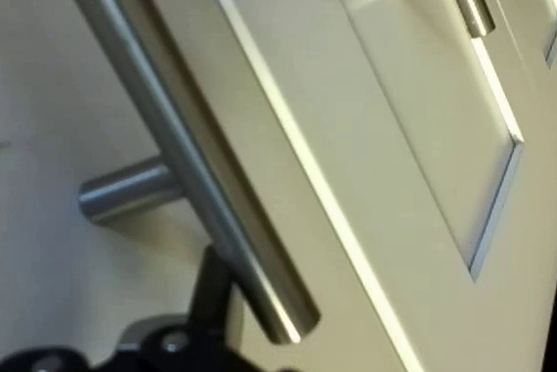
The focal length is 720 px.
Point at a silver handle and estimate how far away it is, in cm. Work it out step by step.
Position in the image: (124, 21)
Endpoints: (134, 103), (190, 71)
Size in the image = √((190 − 134)² + (103 − 71)²) = 64 px
True size ≈ 1.2 cm
Depth = focal length × true size / size in the image = 720 × 1.2 / 64 = 13.5 cm
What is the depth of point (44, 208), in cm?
14.1
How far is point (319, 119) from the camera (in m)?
0.252
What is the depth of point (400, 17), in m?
0.347
